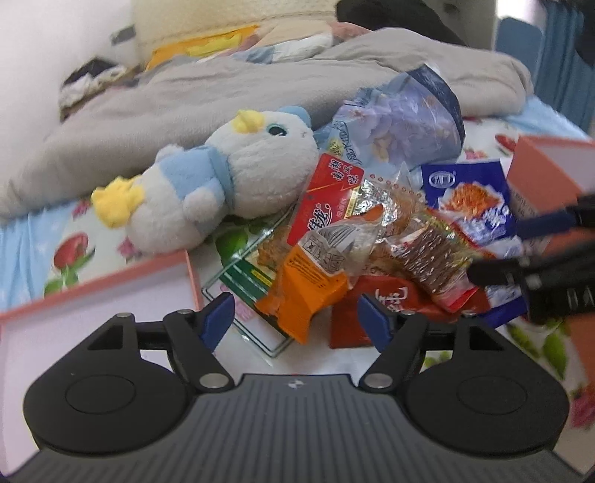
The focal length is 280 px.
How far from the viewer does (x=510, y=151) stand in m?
0.391

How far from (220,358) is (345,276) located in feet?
0.397

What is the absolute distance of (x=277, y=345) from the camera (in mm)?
209

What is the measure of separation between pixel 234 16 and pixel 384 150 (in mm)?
1552

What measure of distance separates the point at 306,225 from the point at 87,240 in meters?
0.308

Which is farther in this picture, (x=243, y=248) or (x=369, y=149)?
(x=369, y=149)

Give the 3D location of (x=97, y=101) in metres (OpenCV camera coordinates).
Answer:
(-0.566, -0.375, 0.575)

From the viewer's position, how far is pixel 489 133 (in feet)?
1.424

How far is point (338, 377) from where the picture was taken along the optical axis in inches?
2.40

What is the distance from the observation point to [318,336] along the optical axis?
0.213 metres

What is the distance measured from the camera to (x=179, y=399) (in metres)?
0.050

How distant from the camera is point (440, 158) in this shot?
323 millimetres

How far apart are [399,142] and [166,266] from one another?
303 millimetres

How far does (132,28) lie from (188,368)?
1993 mm

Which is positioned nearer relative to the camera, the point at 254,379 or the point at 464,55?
the point at 254,379

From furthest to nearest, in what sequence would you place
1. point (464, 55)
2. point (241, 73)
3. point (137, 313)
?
1. point (464, 55)
2. point (241, 73)
3. point (137, 313)

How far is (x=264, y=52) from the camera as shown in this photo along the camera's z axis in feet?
2.314

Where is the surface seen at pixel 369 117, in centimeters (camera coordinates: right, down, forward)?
(8.7, -13.9, 30.9)

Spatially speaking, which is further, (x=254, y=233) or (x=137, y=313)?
(x=254, y=233)

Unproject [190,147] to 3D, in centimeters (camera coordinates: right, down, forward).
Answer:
(-15.1, -12.2, 36.5)

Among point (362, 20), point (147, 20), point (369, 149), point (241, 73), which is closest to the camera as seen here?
point (369, 149)

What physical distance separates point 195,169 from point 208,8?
1.596m

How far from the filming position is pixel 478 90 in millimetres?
471
